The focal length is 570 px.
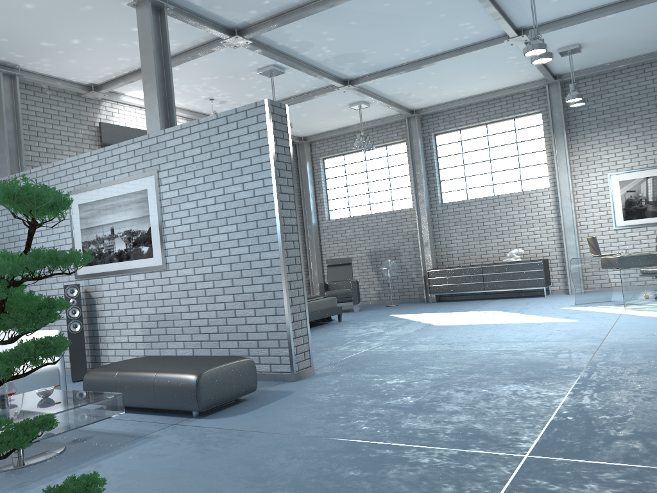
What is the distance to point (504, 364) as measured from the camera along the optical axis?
4810 mm

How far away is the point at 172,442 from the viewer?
11.4 ft

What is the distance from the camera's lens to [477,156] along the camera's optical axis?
11.6 metres

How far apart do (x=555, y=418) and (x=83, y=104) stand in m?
8.02

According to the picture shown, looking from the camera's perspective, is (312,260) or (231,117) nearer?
(231,117)

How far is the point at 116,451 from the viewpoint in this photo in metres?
3.40

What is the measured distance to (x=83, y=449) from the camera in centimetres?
353

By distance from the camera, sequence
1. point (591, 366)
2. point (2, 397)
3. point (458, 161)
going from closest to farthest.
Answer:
point (2, 397)
point (591, 366)
point (458, 161)

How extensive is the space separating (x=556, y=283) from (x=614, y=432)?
27.3ft

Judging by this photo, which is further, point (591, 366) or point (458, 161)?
point (458, 161)

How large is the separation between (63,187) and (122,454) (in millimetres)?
4247

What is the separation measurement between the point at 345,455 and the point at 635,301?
5906 millimetres

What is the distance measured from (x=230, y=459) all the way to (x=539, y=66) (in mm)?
8520

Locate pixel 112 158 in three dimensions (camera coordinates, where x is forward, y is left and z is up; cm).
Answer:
(615, 233, 95)

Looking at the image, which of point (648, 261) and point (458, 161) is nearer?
point (648, 261)

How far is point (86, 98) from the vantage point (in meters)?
8.70

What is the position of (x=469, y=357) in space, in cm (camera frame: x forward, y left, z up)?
(525, -131, -103)

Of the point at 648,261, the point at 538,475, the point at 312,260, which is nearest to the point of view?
the point at 538,475

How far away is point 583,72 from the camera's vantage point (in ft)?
33.4

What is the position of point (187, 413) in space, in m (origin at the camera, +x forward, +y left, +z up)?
(4.18, 1.03, -1.23)

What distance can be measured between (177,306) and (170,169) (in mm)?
1374

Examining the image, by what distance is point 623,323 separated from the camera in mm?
6354

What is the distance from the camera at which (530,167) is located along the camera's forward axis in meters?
11.1
